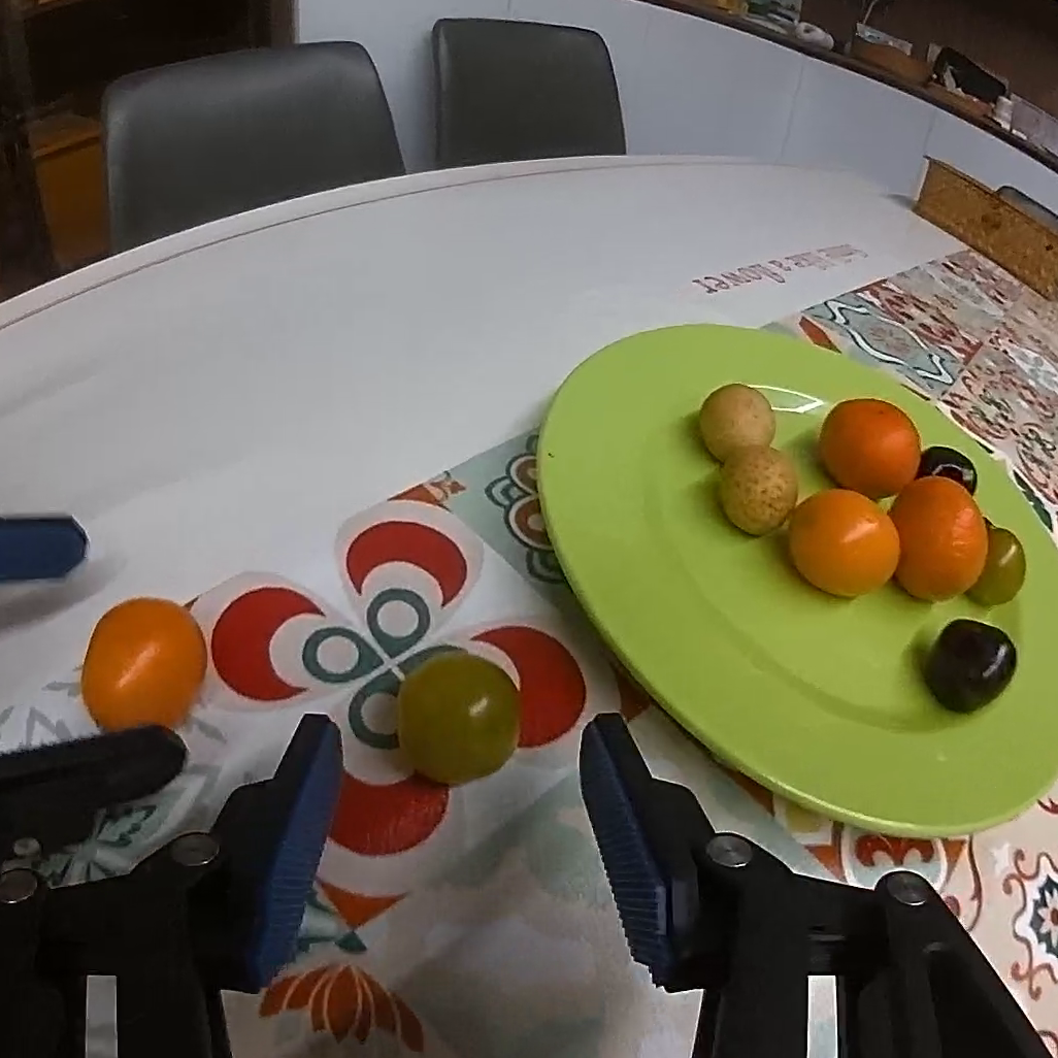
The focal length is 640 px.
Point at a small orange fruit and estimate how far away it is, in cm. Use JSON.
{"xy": [844, 542], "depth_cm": 16.3}
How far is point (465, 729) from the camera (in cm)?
12.9
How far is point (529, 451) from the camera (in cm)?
22.0
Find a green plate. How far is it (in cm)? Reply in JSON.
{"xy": [798, 683], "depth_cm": 15.2}
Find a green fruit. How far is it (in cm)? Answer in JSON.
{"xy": [460, 705], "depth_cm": 13.1}
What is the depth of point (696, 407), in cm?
23.0
